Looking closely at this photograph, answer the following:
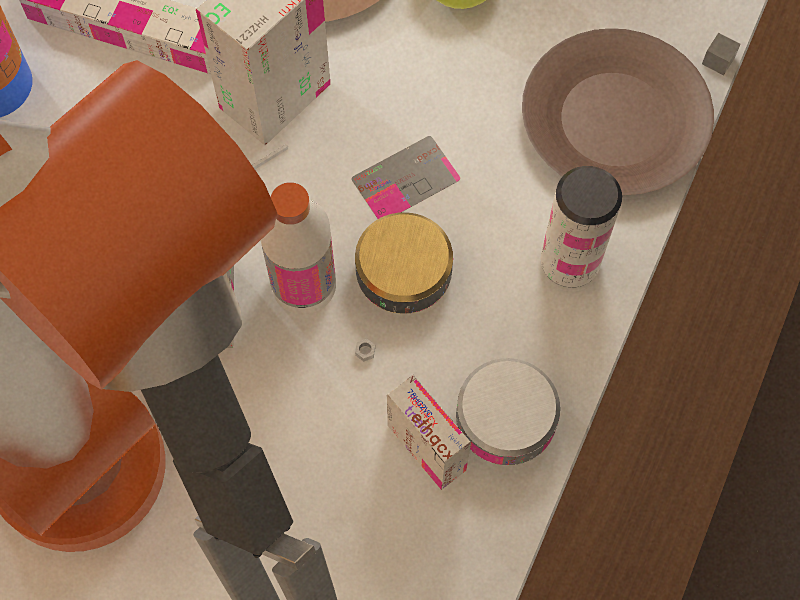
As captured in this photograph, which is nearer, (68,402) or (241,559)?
(241,559)

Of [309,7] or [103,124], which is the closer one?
[103,124]

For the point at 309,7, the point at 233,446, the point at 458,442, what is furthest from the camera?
the point at 309,7

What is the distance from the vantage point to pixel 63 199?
0.596 m

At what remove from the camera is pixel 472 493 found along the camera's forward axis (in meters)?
1.110

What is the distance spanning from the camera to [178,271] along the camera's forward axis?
0.620 metres

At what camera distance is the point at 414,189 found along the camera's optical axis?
121.7cm

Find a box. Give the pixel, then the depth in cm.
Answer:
(265, 59), 112.4 cm

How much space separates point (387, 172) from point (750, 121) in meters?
1.031

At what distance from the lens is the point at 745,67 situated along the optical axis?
2116 mm

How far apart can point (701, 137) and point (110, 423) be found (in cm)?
59.0

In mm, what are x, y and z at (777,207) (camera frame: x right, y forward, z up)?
(569, 2021, 139)

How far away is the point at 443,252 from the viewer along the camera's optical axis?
1.155 meters

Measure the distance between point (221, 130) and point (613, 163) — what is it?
2.193ft

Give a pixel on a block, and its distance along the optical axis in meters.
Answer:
(721, 54), 1.246 meters

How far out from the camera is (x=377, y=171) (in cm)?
122.4

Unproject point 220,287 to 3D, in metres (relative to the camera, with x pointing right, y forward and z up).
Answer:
(-0.088, 0.660, 0.006)

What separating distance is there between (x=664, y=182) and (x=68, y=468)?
574 mm

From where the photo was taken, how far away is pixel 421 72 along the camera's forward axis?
49.82 inches
